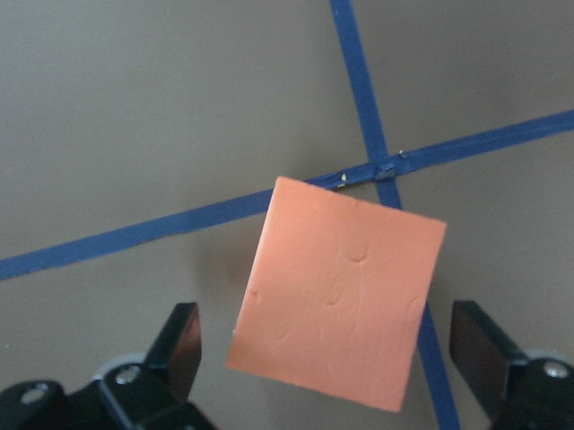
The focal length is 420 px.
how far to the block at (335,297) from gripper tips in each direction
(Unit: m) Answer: right: 0.003 m, then up: 0.015 m, then back: 0.019 m
